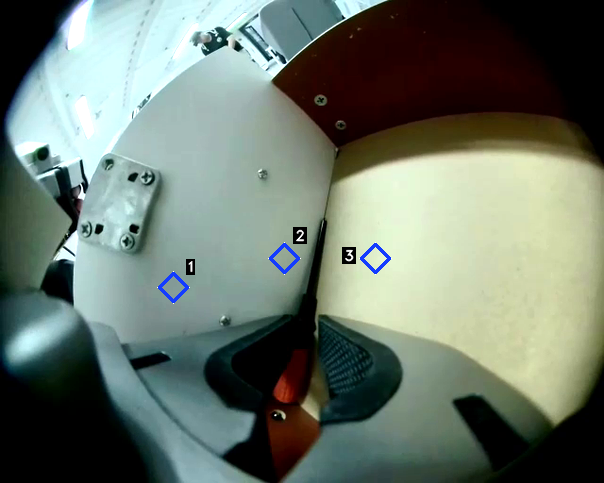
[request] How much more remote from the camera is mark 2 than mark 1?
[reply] 4.9 centimeters
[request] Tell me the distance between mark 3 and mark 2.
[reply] 6.5 centimeters
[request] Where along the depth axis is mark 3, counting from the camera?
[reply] 9.5 centimeters
